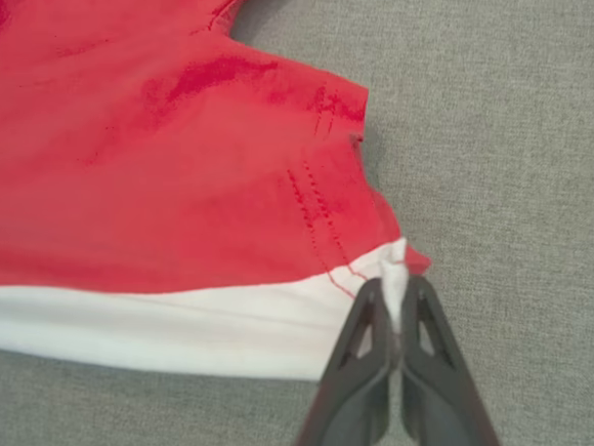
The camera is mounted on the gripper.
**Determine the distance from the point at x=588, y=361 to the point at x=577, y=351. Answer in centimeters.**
roughly 0.6 cm

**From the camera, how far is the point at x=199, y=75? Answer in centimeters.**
roughly 24.2 cm

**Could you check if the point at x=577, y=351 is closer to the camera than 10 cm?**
no

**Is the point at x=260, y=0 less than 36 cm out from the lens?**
yes

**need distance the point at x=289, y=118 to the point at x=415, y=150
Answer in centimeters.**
roughly 5.8 cm

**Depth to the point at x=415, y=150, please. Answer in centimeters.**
roughly 22.6 cm

